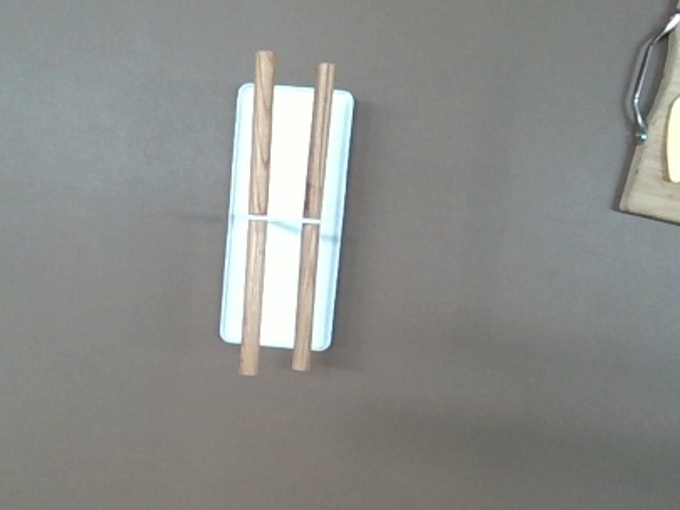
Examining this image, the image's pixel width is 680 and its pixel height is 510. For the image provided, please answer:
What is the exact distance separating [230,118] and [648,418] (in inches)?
19.32

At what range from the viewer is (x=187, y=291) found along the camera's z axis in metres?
0.61

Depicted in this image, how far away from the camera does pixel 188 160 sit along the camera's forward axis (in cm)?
60.9

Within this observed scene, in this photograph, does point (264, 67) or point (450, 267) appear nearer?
point (264, 67)

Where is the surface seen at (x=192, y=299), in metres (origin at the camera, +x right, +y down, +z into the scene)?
(-0.142, 0.043, 0.615)

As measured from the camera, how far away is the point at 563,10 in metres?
0.62

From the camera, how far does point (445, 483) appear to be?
0.63 metres

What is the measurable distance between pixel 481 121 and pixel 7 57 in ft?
1.45

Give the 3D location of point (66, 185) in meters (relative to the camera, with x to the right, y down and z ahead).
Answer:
(-0.260, -0.066, 0.605)

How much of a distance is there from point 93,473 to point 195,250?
248mm

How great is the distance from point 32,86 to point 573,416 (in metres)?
0.60

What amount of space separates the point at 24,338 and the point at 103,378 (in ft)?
0.28

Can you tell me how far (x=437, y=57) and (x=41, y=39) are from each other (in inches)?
14.36

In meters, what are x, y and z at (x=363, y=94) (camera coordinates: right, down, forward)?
(0.020, -0.146, 0.613)

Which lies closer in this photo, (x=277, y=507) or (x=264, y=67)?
(x=264, y=67)

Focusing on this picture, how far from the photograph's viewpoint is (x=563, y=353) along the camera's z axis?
63.1 cm

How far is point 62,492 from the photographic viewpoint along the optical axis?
2.027 feet

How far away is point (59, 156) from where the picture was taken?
0.60m

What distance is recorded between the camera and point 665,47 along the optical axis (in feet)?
2.03

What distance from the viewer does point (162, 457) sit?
62.0 centimetres

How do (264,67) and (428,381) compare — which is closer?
(264,67)
